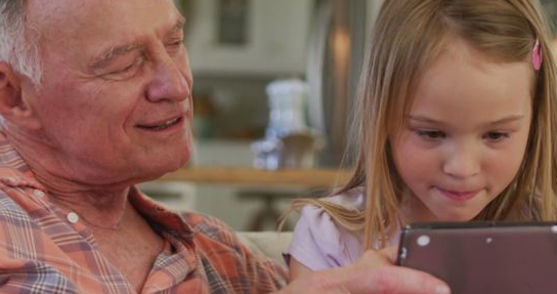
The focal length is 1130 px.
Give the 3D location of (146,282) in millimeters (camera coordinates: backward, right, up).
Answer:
(-1387, -161, -165)

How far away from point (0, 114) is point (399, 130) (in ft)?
1.67

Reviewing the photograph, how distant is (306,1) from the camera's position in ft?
27.9

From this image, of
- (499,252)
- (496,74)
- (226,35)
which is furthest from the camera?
(226,35)

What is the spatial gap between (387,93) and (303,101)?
2.92 meters

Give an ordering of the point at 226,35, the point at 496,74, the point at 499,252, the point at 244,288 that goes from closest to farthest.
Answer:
the point at 499,252, the point at 496,74, the point at 244,288, the point at 226,35

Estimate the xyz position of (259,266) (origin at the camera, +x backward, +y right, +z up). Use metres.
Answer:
(-1.66, -0.03, -0.18)

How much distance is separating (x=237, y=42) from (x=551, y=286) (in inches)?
297

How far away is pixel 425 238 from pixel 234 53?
7510 millimetres

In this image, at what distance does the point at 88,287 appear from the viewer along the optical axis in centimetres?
130

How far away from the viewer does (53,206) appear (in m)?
1.37

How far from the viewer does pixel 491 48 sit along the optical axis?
1.28 meters

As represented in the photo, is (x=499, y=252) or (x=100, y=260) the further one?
(x=100, y=260)

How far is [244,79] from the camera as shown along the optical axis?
861 cm

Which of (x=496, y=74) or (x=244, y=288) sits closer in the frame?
(x=496, y=74)

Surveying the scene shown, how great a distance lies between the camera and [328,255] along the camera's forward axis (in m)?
1.34

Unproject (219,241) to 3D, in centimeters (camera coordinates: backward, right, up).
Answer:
(-164, -9, -14)

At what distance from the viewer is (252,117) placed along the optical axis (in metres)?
8.61

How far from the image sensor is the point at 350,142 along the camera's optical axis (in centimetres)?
159

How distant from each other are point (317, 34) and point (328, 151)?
833 mm

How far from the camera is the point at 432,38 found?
128 cm

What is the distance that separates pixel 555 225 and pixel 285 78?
7637 millimetres
